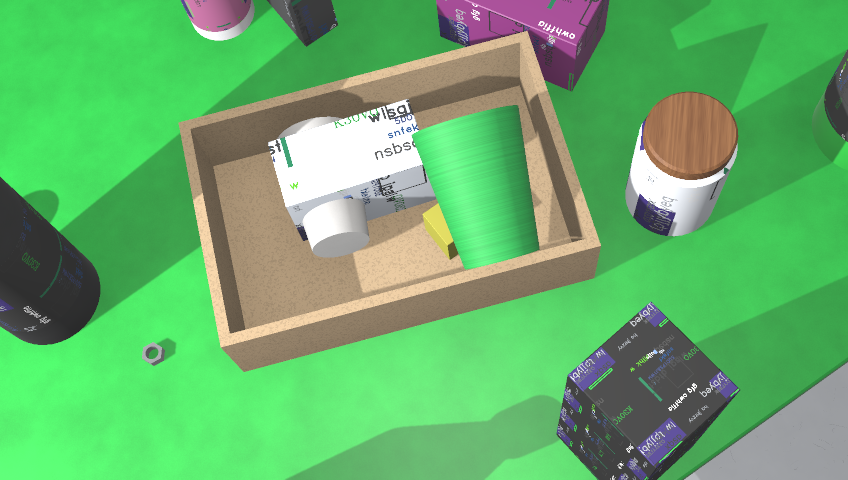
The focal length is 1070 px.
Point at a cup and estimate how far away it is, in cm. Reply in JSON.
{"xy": [482, 184], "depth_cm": 79.0}
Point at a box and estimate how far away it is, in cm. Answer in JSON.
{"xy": [641, 400], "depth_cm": 65.3}
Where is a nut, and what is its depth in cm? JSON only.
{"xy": [149, 349], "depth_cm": 88.7}
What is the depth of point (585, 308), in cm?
87.6
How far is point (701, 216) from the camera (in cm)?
85.9
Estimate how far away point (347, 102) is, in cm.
90.5
